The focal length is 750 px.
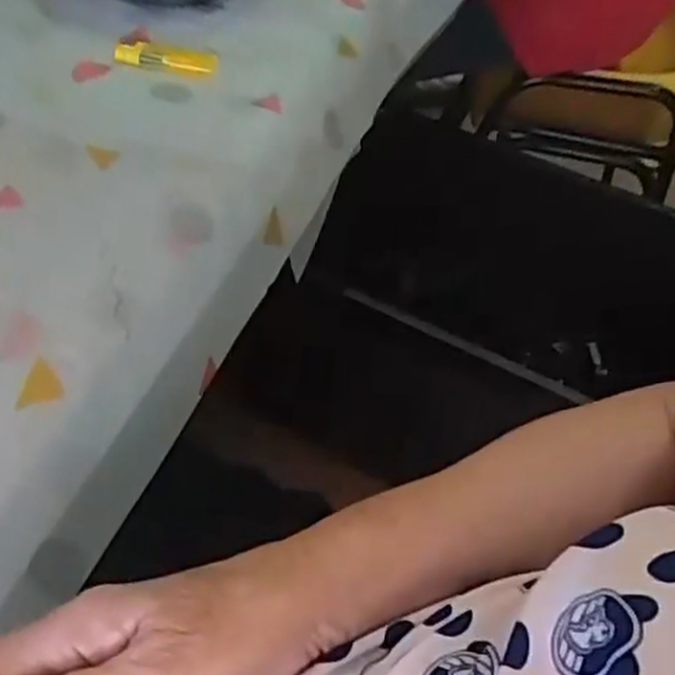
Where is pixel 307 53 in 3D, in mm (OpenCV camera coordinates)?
(-29, -241, 655)

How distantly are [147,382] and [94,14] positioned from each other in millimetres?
379

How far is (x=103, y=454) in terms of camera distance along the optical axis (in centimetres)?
37.3

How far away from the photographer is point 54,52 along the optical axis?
0.576m

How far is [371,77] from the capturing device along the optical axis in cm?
71.7

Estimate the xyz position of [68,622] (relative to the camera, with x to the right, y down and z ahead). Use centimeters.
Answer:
(-9.7, 10.3, 25.4)

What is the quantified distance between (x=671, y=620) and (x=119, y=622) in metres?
0.174

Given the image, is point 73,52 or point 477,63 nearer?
point 73,52

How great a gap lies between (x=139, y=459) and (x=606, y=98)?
91.2 centimetres

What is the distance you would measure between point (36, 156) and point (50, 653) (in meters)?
0.348

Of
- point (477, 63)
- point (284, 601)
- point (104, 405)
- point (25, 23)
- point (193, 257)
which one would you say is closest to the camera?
point (284, 601)

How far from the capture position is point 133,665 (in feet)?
0.782

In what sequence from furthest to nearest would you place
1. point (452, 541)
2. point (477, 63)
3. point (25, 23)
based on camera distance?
point (477, 63)
point (25, 23)
point (452, 541)

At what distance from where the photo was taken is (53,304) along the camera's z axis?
0.409 metres

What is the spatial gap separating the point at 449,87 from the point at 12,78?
68.4 centimetres

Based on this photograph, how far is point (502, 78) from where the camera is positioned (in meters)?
1.114

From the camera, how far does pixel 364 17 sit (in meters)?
0.682

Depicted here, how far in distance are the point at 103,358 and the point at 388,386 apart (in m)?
0.395

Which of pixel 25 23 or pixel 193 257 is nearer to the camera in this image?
pixel 193 257

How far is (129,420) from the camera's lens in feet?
1.285

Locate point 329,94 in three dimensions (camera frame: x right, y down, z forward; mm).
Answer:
(-11, -220, 701)

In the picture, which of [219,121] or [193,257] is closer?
[193,257]

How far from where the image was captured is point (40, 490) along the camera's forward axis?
1.127 ft
